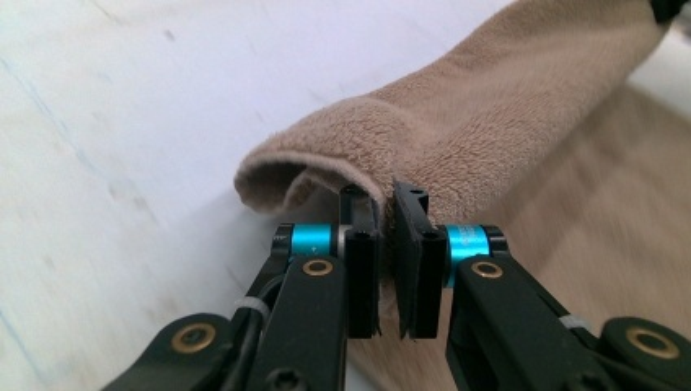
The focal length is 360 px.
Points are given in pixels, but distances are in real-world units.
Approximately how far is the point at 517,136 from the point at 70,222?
0.200m

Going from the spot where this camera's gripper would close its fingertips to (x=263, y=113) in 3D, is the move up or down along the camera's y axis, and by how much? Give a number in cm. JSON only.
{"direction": "up", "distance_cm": 5.8}

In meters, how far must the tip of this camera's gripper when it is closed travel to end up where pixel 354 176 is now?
0.016

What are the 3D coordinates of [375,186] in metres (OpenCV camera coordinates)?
(0.009, -0.003, 0.107)

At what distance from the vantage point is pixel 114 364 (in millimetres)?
127

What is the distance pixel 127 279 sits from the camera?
0.145 m

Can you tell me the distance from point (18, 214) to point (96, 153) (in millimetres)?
42

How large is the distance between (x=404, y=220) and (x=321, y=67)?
0.652 feet

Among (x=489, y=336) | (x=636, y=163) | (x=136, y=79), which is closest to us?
(x=489, y=336)

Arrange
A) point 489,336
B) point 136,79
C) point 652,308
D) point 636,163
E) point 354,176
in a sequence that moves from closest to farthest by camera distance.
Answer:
point 489,336 → point 354,176 → point 652,308 → point 136,79 → point 636,163

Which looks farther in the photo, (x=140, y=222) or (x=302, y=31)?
(x=302, y=31)

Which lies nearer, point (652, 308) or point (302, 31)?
point (652, 308)

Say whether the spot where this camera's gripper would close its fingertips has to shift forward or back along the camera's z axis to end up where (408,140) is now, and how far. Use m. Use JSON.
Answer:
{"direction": "forward", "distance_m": 0.027}

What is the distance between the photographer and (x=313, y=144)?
11.8 centimetres

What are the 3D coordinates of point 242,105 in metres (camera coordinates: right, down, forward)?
(-0.064, -0.056, 0.218)

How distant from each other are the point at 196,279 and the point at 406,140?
0.105 meters

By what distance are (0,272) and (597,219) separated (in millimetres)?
304

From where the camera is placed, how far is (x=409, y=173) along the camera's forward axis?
0.414 feet

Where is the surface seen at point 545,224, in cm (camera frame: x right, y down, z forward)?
(11.8, 1.7, 20.9)

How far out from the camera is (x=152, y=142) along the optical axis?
188 millimetres

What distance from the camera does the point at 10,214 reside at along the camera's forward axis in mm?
151

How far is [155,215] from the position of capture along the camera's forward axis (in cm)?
16.3

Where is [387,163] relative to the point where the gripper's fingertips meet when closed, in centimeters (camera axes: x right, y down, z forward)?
(0.4, -1.8, 0.4)

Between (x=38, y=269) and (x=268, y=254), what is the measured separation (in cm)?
9.0

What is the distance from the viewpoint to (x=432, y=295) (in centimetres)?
7.9

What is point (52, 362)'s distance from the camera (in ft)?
0.406

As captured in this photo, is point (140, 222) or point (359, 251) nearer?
point (359, 251)
